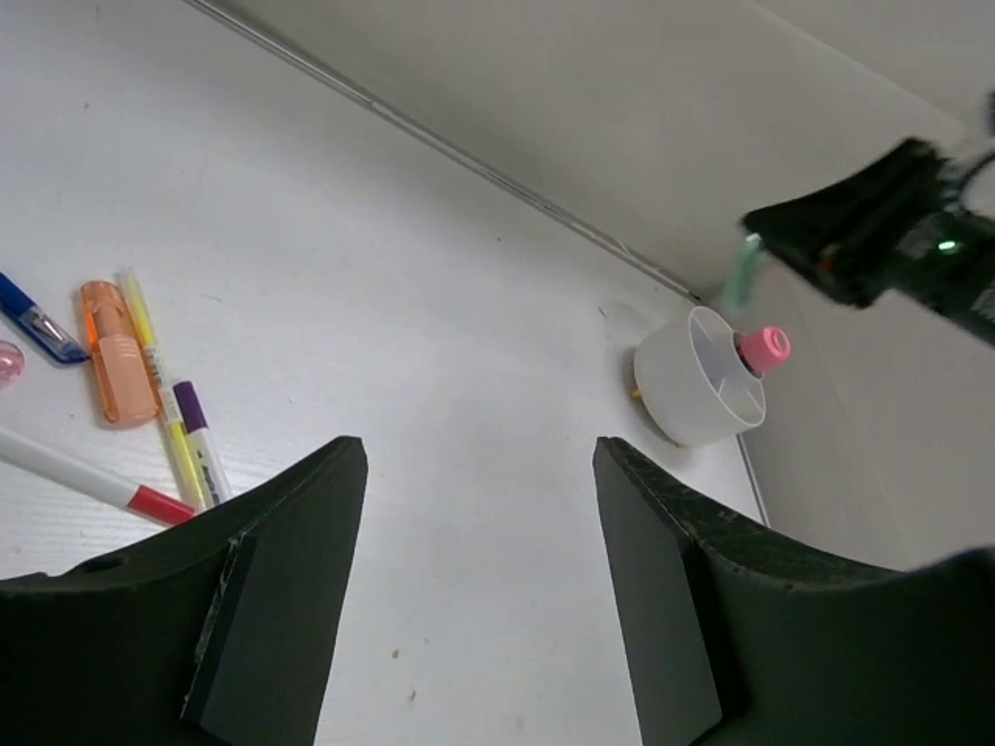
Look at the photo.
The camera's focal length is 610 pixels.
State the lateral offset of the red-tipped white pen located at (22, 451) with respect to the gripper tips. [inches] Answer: 8.6 in to the left
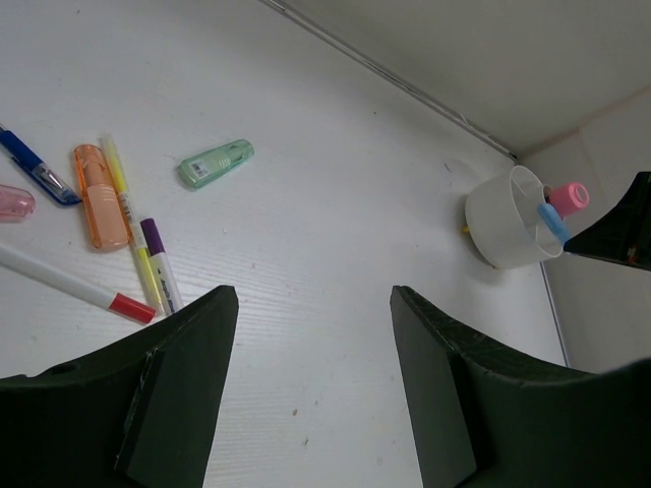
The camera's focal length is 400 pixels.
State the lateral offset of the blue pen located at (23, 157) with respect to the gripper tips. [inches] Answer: 8.1 in to the left
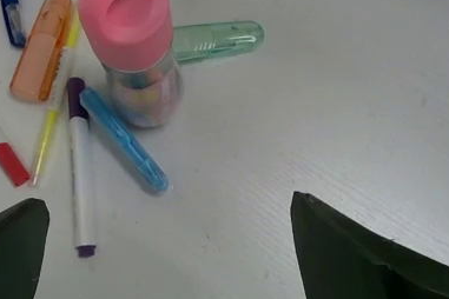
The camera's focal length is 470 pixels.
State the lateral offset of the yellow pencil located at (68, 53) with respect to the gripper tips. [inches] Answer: 3.0 in to the left
